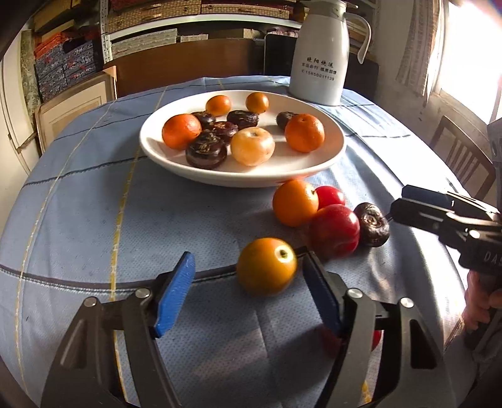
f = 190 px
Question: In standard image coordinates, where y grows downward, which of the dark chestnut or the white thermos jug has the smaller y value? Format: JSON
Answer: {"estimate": "the white thermos jug"}

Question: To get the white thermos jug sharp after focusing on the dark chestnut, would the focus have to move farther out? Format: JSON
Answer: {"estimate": "yes"}

